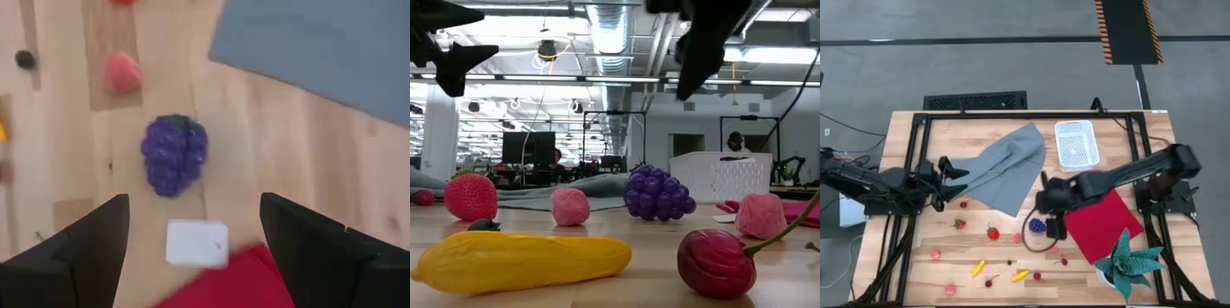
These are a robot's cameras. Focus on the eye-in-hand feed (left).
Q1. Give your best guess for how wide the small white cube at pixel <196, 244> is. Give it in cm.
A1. Maybe 5 cm.

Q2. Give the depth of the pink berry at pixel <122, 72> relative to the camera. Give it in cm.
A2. 21 cm from the camera.

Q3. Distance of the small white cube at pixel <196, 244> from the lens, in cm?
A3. 22 cm or so.

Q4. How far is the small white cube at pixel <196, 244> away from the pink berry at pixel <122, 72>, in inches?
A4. Somewhere around 6 in.

